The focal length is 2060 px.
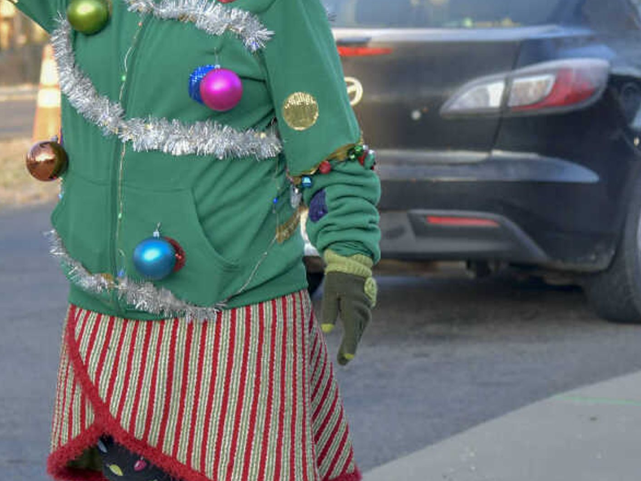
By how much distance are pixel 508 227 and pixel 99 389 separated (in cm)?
466

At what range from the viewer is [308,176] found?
11.5ft

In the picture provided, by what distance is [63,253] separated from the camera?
3.70 m

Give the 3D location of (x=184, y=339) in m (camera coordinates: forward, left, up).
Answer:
(3.51, 0.23, -0.17)

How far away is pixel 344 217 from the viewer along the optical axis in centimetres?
348

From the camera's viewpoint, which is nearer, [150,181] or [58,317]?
[150,181]

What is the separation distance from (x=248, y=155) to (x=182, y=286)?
0.26 m

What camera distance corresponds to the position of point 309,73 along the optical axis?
3509 mm

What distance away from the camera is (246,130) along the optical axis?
11.6 feet

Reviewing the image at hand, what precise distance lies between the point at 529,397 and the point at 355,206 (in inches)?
151

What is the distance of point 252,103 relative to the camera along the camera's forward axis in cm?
354

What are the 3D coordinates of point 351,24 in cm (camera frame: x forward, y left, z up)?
(863, -13, 91)

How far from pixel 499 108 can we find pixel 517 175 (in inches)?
10.9

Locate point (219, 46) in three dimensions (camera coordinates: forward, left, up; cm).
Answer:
(350, 17, 33)

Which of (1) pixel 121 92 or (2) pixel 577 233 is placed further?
(2) pixel 577 233

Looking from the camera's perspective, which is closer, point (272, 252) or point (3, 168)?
point (272, 252)

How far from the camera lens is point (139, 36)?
11.6ft

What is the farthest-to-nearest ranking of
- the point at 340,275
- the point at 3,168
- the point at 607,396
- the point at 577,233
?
the point at 3,168 → the point at 577,233 → the point at 607,396 → the point at 340,275

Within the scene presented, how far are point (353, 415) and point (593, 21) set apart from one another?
89.7 inches

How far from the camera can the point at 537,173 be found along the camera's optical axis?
8045mm

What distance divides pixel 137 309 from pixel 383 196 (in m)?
5.04

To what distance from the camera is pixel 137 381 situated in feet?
11.5

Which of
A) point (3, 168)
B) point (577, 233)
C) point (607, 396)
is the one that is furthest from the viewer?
point (3, 168)
